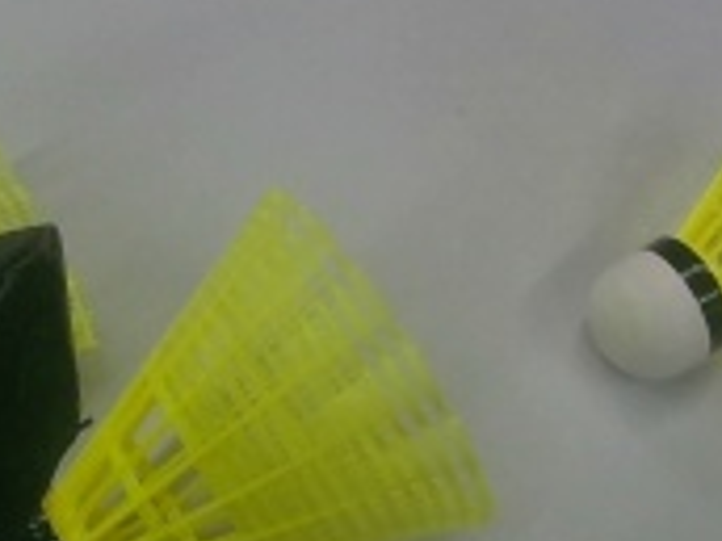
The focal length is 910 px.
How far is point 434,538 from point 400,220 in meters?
0.072

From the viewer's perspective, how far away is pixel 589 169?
0.753 feet

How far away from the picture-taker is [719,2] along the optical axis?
28.0cm

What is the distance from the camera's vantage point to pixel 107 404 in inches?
6.91

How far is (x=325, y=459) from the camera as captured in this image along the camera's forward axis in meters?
0.129

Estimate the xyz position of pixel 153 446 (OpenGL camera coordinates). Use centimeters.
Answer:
(-3.0, -2.6, -13.6)

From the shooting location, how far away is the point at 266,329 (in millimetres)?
131

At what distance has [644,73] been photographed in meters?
0.254

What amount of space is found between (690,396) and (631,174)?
0.062 metres

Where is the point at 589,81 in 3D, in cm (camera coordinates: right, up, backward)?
(6.4, 5.3, -24.8)

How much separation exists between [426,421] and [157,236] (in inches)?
3.56

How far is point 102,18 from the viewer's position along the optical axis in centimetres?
22.7

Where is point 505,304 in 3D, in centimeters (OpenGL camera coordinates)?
(3.2, -0.7, -20.3)

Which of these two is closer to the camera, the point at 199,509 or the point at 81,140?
the point at 199,509

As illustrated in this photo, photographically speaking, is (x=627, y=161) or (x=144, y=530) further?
(x=627, y=161)

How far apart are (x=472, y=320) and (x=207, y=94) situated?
0.277 ft

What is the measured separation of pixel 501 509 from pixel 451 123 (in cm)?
9.8

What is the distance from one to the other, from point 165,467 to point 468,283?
9.2cm

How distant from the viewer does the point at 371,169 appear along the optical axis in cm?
21.6

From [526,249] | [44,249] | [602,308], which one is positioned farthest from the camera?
[526,249]

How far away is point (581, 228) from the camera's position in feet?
0.717

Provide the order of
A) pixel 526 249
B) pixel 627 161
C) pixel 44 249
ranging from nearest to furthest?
pixel 44 249
pixel 526 249
pixel 627 161

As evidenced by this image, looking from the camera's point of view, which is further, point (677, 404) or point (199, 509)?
point (677, 404)
